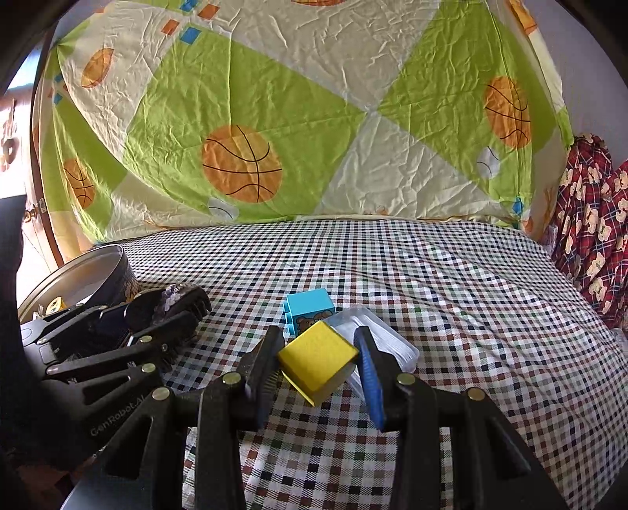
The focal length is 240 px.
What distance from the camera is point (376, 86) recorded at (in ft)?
1.025

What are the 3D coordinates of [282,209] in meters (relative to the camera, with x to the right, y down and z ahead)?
(-0.066, -0.118, 0.453)

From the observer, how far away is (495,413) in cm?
5.1

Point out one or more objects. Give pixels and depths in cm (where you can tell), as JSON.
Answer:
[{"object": "clear plastic box", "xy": [385, 341]}, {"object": "light blue toy brick", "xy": [310, 310], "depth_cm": 20.2}, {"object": "basketball-print quilt", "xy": [314, 137], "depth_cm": 36.9}, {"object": "yellow block", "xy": [318, 361], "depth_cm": 9.7}]

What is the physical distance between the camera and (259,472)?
0.355 feet

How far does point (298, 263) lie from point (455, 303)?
210 mm

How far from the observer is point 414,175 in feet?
1.286

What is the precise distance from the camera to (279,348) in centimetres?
10.6

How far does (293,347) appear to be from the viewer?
0.337ft

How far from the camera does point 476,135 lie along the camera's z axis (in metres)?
0.332

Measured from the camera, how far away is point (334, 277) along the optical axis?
0.967ft

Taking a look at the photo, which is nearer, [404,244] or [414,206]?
[404,244]

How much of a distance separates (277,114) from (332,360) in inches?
15.73

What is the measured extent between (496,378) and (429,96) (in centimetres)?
43.4

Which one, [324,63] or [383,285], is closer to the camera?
[383,285]

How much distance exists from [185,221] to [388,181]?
44.0cm

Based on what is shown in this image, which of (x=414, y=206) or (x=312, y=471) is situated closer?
(x=312, y=471)

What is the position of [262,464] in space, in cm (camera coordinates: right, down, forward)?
(-3.4, 12.3, 11.3)
